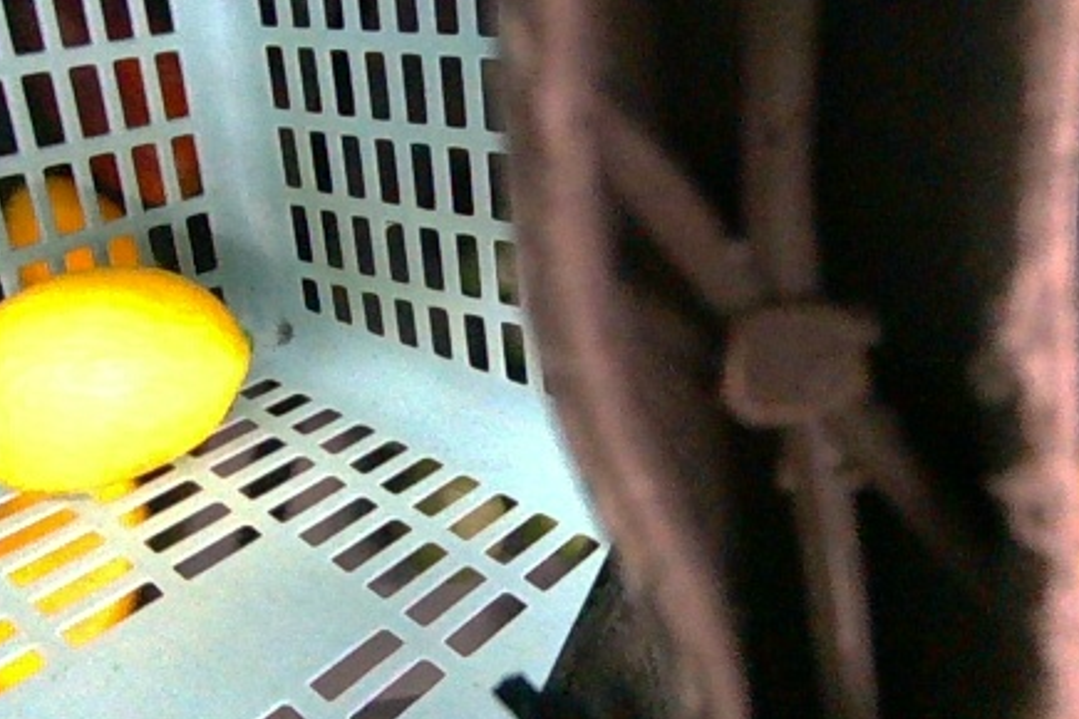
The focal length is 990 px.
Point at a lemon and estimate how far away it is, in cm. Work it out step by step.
Position in the image: (97, 380)
Endpoints: (93, 269), (93, 489)
Size in the image = 489 - 269 = 220 px
True size ≈ 6.1 cm
Distance from the camera = focal length · true size / size in the image = 990 · 6.1 / 220 = 27.4 cm
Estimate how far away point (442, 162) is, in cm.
29.2
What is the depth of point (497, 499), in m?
0.277
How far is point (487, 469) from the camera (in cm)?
28.6
